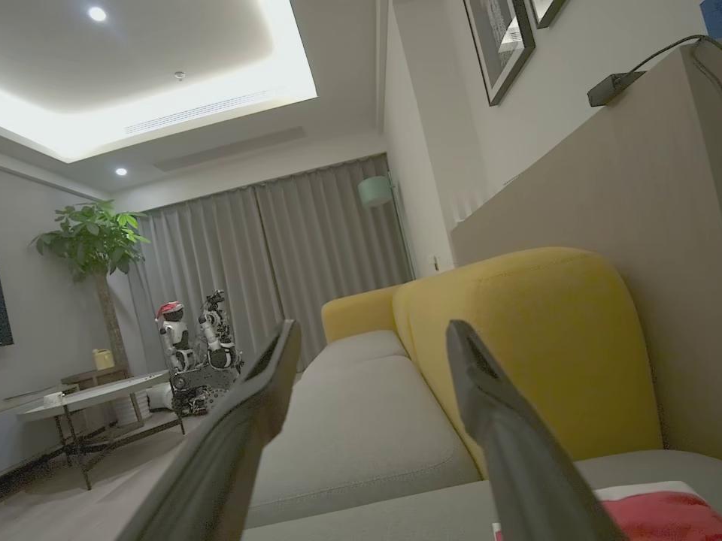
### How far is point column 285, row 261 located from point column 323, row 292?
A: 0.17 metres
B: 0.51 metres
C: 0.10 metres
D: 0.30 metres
B

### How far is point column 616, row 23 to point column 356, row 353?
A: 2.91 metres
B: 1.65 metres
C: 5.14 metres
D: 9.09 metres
B

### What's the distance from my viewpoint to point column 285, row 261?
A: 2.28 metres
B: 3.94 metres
B

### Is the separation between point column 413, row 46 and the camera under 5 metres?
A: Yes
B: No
A

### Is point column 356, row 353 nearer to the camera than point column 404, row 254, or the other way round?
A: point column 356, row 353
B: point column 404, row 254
A

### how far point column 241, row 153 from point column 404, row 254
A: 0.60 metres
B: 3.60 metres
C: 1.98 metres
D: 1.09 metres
C

